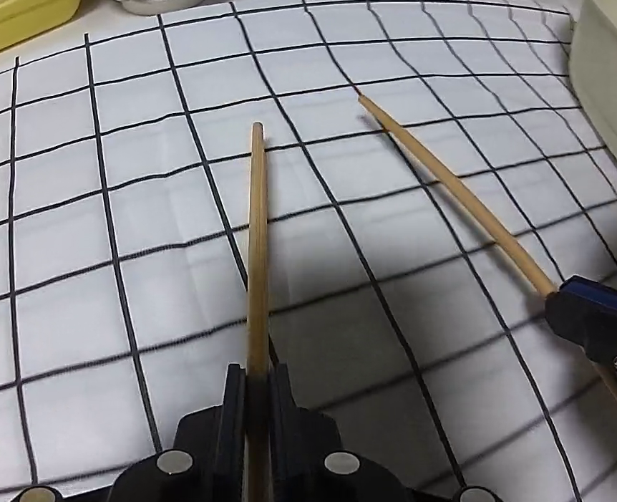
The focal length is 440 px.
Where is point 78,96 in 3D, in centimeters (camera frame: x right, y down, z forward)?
(-12.3, -8.6, 20.5)

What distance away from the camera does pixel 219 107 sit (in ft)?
0.703

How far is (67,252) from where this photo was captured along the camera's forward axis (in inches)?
6.31

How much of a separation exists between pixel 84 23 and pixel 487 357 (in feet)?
1.073

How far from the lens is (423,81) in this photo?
25.0cm

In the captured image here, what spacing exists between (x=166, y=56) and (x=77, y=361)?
0.583 feet

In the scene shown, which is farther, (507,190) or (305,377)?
(507,190)

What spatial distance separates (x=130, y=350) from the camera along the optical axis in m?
0.143

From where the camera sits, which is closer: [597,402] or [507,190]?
[597,402]

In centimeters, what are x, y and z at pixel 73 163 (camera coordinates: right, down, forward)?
(-11.1, -4.3, 18.5)

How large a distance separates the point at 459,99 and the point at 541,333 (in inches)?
5.81

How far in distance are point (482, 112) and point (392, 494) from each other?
0.234 metres

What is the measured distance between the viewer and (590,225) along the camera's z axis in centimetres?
20.9

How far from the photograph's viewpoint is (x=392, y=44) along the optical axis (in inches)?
10.49

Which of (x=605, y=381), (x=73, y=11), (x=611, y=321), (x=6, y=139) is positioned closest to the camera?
(x=611, y=321)

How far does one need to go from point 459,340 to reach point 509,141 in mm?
134

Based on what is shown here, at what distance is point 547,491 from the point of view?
13.2 cm

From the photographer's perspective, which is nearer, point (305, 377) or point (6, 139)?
point (305, 377)

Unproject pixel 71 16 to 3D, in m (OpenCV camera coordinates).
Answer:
(-0.171, -0.180, 0.260)

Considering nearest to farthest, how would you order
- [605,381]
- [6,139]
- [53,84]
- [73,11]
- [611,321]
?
[611,321]
[605,381]
[6,139]
[53,84]
[73,11]

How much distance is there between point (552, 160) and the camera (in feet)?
0.760

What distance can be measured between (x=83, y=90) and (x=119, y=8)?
11.6 cm

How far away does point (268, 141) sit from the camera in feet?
0.672
